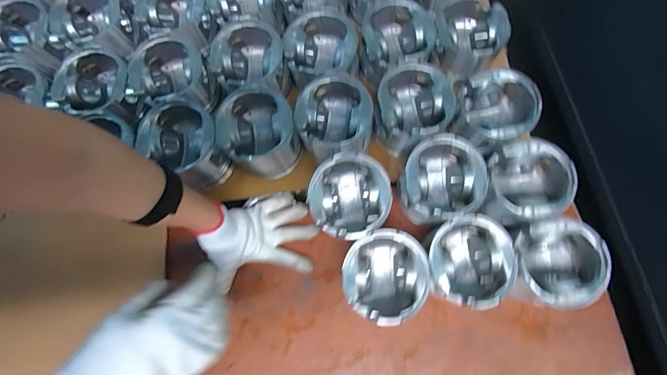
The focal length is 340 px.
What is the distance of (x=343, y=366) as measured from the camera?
1.599 feet

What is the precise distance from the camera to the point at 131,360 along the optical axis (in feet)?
0.980

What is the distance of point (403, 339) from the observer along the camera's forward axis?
48.3 cm

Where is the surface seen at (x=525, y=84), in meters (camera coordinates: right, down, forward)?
(0.271, -0.145, 0.471)

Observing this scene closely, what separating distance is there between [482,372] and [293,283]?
304 mm

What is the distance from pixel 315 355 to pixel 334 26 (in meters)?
0.499

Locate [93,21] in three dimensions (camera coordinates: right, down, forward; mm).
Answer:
(-408, -284, 610)

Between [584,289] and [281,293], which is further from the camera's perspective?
[281,293]

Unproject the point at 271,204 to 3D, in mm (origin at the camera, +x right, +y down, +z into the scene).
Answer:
(-96, 27, 543)

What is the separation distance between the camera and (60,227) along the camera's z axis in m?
0.612

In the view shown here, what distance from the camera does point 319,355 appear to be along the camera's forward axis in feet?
1.615

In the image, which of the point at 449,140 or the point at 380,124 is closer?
the point at 449,140

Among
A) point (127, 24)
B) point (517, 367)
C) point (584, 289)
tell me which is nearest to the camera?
point (584, 289)

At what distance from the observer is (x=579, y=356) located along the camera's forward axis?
0.471 meters

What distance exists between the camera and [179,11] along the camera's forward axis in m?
0.609

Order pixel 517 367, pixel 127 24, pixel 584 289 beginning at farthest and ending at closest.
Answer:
pixel 127 24, pixel 517 367, pixel 584 289

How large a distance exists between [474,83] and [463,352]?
15.43 inches

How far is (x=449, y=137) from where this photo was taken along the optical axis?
45.4cm

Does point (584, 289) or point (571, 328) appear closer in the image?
point (584, 289)

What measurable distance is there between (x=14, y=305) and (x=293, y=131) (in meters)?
0.519

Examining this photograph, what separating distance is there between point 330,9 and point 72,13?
0.418 metres

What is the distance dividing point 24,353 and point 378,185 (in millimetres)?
576

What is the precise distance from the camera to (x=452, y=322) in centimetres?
49.2
